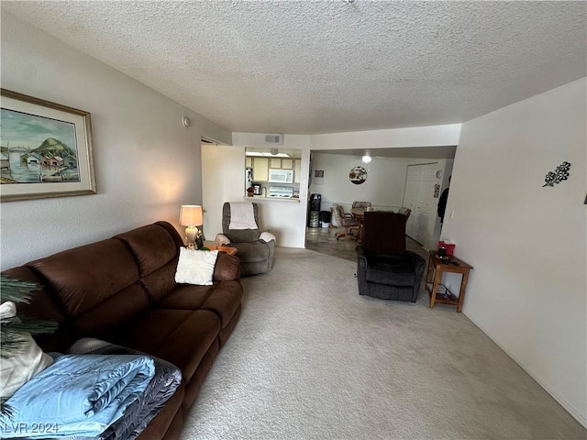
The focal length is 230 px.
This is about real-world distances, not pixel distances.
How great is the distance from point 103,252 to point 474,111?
386cm

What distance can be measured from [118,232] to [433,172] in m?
6.05

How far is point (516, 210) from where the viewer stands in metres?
2.14

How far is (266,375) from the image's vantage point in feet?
5.74

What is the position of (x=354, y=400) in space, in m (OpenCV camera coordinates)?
(0.43, 1.27, 1.59)

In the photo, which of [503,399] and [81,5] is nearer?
[81,5]

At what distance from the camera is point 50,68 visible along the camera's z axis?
1.49m

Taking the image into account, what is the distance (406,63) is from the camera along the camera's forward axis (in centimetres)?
162

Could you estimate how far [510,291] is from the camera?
213 centimetres

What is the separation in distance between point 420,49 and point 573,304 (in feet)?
6.85

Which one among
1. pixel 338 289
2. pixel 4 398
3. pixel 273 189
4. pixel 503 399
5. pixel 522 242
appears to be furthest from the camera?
pixel 273 189

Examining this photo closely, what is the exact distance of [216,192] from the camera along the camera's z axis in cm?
491

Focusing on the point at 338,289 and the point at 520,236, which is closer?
the point at 520,236

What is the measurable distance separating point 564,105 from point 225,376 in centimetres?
341

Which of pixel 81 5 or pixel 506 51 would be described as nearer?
pixel 81 5

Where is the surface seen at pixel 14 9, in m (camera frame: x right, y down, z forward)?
(-1.53, -1.15, 1.23)

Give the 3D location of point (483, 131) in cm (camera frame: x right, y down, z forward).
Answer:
(223, -104, 265)

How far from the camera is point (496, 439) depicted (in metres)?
1.38

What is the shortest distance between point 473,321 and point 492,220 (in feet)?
3.81

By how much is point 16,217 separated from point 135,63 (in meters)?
1.39

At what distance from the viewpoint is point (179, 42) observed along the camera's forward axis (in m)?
1.48

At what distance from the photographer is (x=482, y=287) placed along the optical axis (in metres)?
2.48

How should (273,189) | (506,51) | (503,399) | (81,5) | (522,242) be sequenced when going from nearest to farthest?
(81,5), (506,51), (503,399), (522,242), (273,189)
